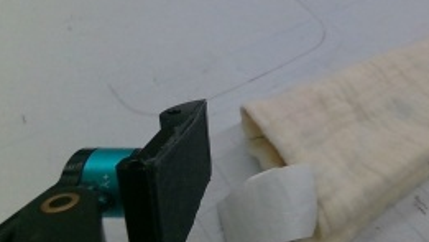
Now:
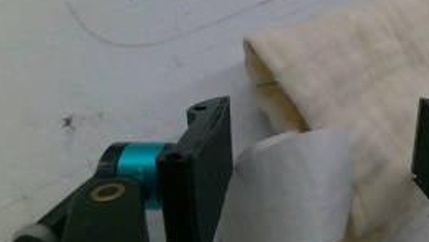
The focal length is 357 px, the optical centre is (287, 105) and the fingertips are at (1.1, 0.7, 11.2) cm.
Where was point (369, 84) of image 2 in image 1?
[328, 135]
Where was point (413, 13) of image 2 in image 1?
[358, 84]
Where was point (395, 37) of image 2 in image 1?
[346, 101]
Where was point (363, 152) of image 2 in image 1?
[324, 180]
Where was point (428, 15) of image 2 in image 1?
[369, 85]
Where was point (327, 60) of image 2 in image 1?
[298, 118]
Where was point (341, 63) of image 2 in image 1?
[308, 120]
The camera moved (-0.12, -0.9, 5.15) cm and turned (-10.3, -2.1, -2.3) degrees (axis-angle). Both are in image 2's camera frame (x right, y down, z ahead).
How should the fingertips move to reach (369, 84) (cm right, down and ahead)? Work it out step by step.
Same point in image 1: (328, 135)
Lens distortion: small
Corrected for the turn = (328, 135) rotated by (10.3, 2.1, 2.3) degrees = (341, 73)
Shift in x = 341 - 369 = -28 px
Pixels from centre = 341 - 287 = 54 px
Depth = (focal length × move right - pixels from centre × move ahead) / shift = (357 × (-0.12) - 54 × 5.15) / (-28) = (-42.84 - 278.1) / (-28) = -320.94 / (-28) = 11.5 cm
Right of the camera = (x - centre x) × depth / focal length = (369 - 287) × 11.5 / 357 = 2.6 cm
Down from the camera = (y - centre y) × depth / focal length = (84 - 105) × 11.5 / 357 = -0.7 cm
Offset = (right, down, depth) - fingertips = (2.6, -0.7, 11.5) - (1.1, 0.7, 11.2) = (1.5, -1.4, 0.3) cm
Between the fingers? maybe
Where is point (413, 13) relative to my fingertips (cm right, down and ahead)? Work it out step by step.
Same point in image 1: (358, 84)
Lens distortion: small
Corrected for the turn = (358, 84) rotated by (10.3, 2.1, 2.3) degrees = (376, 21)
Shift in x = 376 - 413 = -37 px
Pixels from centre = 376 - 287 = 89 px
Depth = (focal length × move right - pixels from centre × move ahead) / shift = (357 × (-0.12) - 89 × 5.15) / (-37) = (-42.84 - 458.35) / (-37) = -501.19 / (-37) = 13.5 cm
Right of the camera = (x - centre x) × depth / focal length = (413 - 287) × 13.5 / 357 = 4.8 cm
Down from the camera = (y - centre y) × depth / focal length = (13 - 105) × 13.5 / 357 = -3.5 cm
Offset = (right, down, depth) - fingertips = (4.8, -3.5, 13.5) - (1.1, 0.7, 11.2) = (3.7, -4.2, 2.3) cm
Between the fingers? no
